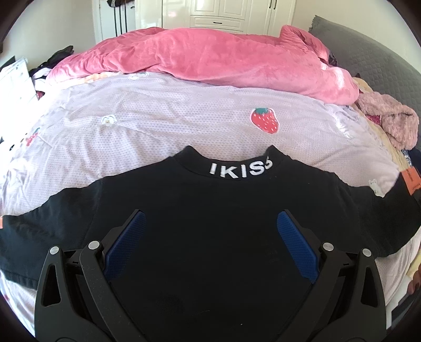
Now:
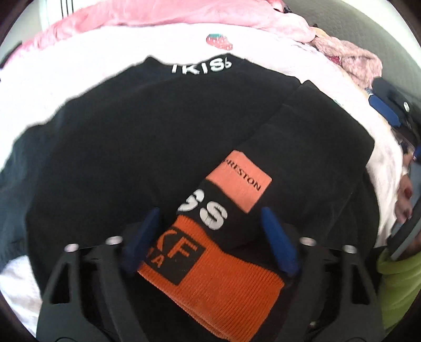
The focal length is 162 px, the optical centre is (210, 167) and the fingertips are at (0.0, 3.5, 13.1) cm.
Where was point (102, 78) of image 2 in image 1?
[139, 160]
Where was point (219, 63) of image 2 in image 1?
[259, 166]
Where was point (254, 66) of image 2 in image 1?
[294, 163]
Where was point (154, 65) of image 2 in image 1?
[193, 160]
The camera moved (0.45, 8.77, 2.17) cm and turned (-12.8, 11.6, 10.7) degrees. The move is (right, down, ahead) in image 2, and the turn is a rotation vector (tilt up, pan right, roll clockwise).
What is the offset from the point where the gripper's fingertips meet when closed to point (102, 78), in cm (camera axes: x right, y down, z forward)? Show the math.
In image 1: (139, 160)
Lens distortion: too large to triangulate
Estimated depth ~ 16.5 cm
Right of the camera ~ -15.2 cm
Down from the camera ~ -12.6 cm
Offset = (right, down, depth) - fingertips = (-15.2, -12.6, 16.5) - (0.0, 3.5, 13.1) = (-15.2, -16.1, 3.4) cm
Would the fingertips close on that exact spot? no
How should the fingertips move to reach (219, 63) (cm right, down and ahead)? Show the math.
In image 1: (259, 166)
Lens distortion: too large to triangulate
Estimated depth ~ 19.4 cm
Right of the camera ~ 1.3 cm
Down from the camera ~ -14.7 cm
Offset = (right, down, depth) - fingertips = (1.3, -14.7, 19.4) - (0.0, 3.5, 13.1) = (1.3, -18.2, 6.3) cm
Would the fingertips close on that exact spot? no
